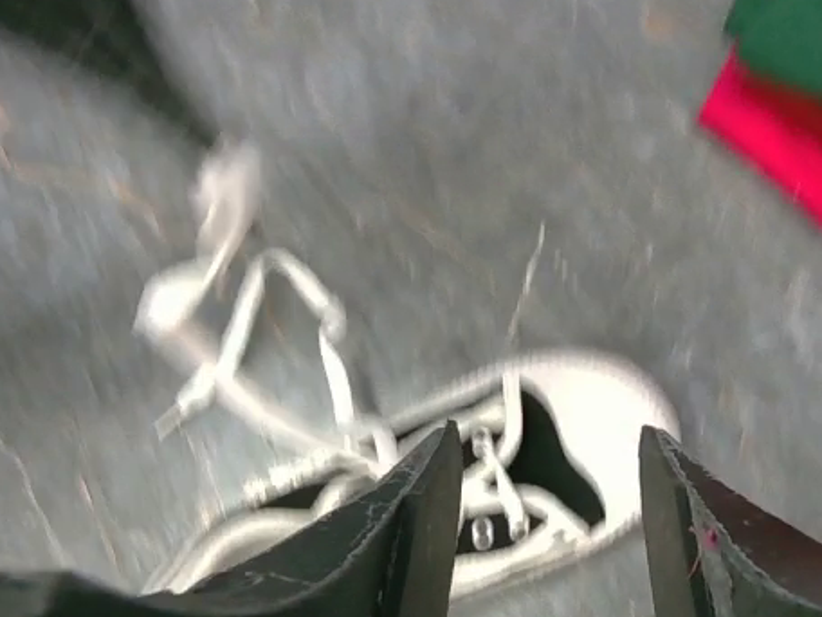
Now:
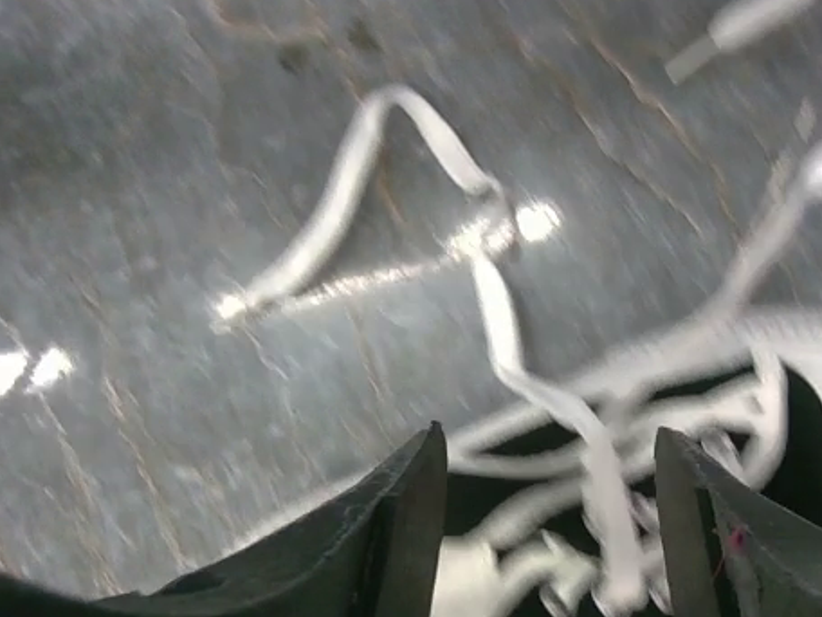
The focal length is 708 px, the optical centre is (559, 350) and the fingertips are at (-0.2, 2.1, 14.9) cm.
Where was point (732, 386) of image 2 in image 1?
[490, 401]
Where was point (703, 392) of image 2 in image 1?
[472, 406]
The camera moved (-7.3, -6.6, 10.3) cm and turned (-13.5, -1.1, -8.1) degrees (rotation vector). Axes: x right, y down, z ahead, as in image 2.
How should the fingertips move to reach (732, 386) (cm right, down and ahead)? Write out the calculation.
Same point in image 1: (490, 401)
Lens distortion: small
Corrected for the turn = (490, 401) rotated by (13.5, 1.1, 8.1) degrees = (508, 224)
Parallax in x = 508 - 732 = -224 px
Pixels from centre = 508 - 559 = -51 px
Depth = (focal length * move right - pixels from centre * move ahead) / parallax = (708 * (-7.3) - (-51) * 10.3) / (-224) = (-5168.4 - (-525.3)) / (-224) = -4643.1 / (-224) = 20.7 cm
Right of the camera = (x - centre x) * depth / focal length = (732 - 559) * 20.7 / 708 = 5.1 cm
Down from the camera = (y - centre y) * depth / focal length = (386 - 350) * 20.7 / 708 = 1.1 cm
From the fingertips = (right, down, depth) - fingertips = (5.1, 1.1, 20.7) - (-0.2, 2.1, 14.9) = (5.3, -1.0, 5.8) cm
Would the fingertips close on that exact spot? no
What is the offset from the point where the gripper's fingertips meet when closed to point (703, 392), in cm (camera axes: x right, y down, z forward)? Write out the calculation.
Same point in image 1: (472, 406)
Lens distortion: small
Corrected for the turn = (472, 406) rotated by (13.5, 1.1, 8.1) degrees = (490, 227)
Parallax in x = 490 - 703 = -213 px
Pixels from centre = 490 - 559 = -69 px
Depth = (focal length * move right - pixels from centre * move ahead) / parallax = (708 * (-7.3) - (-69) * 10.3) / (-213) = (-5168.4 - (-710.7)) / (-213) = -4457.7 / (-213) = 20.9 cm
Right of the camera = (x - centre x) * depth / focal length = (703 - 559) * 20.9 / 708 = 4.3 cm
Down from the camera = (y - centre y) * depth / focal length = (392 - 350) * 20.9 / 708 = 1.2 cm
From the fingertips = (right, down, depth) - fingertips = (4.3, 1.2, 20.9) - (-0.2, 2.1, 14.9) = (4.5, -0.9, 6.0) cm
Would the fingertips close on that exact spot? no
